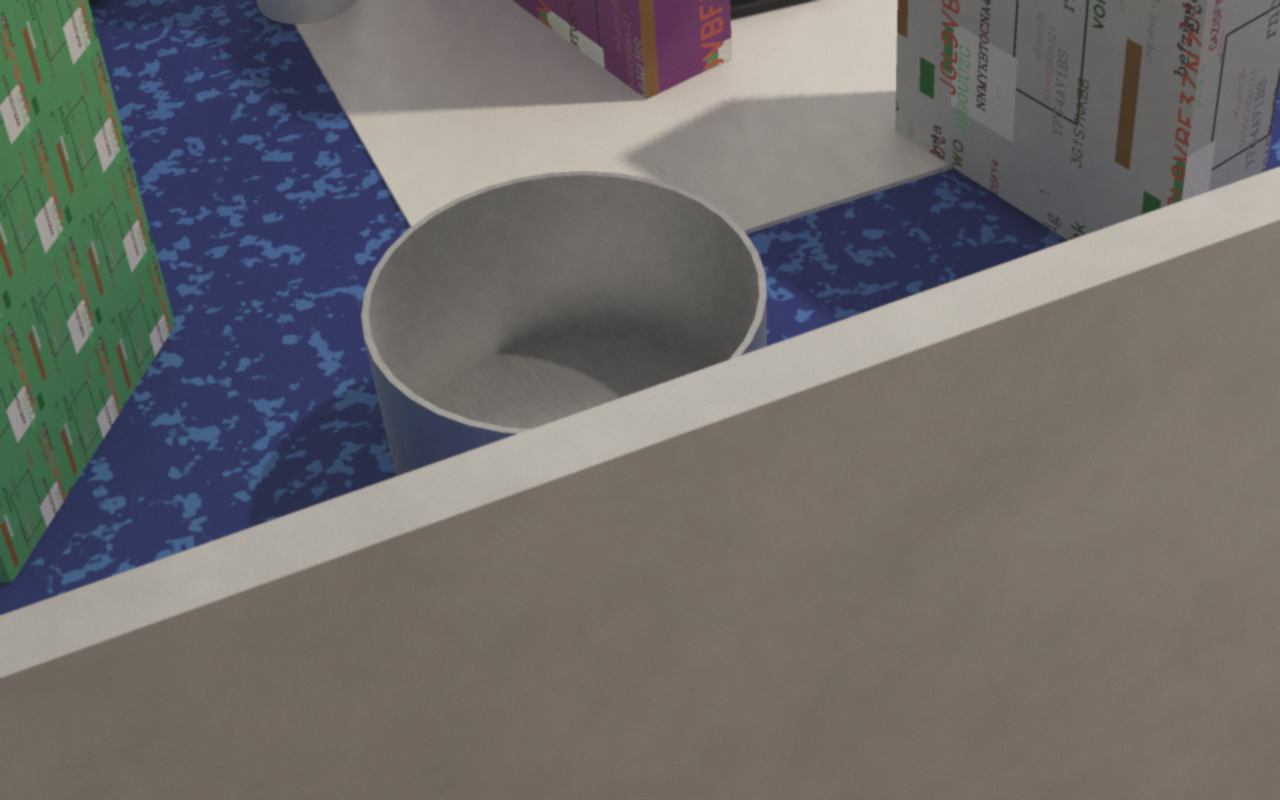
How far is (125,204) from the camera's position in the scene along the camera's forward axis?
1022mm

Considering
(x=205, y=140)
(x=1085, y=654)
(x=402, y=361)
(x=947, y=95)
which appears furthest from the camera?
(x=205, y=140)

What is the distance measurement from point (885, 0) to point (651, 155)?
0.187 metres

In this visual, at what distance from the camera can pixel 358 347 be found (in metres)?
1.069

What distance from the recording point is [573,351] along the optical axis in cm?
105.1

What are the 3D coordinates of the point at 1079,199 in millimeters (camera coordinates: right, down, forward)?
(209, -95, 1067)

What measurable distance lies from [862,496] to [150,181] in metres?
0.651

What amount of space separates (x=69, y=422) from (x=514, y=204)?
0.220 m

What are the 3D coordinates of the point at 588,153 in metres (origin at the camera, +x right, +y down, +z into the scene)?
(-0.027, -0.128, 1.166)

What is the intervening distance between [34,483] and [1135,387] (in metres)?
0.523

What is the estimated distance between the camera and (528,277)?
103.4cm

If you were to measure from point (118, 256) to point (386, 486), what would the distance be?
0.489 metres

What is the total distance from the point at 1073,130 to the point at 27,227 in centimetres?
47.4

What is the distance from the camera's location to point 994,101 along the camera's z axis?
1.084 metres

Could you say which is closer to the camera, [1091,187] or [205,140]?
[1091,187]

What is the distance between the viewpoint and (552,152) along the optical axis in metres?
1.168

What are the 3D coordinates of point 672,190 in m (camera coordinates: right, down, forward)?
(0.014, -0.092, 0.988)

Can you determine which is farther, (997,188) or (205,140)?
(205,140)

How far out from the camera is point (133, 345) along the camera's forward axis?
1049mm

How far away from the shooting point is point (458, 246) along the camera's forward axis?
1.004 metres

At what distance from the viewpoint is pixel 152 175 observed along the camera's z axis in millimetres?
1180

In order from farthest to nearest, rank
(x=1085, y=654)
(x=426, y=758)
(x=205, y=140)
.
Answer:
(x=205, y=140) > (x=1085, y=654) > (x=426, y=758)
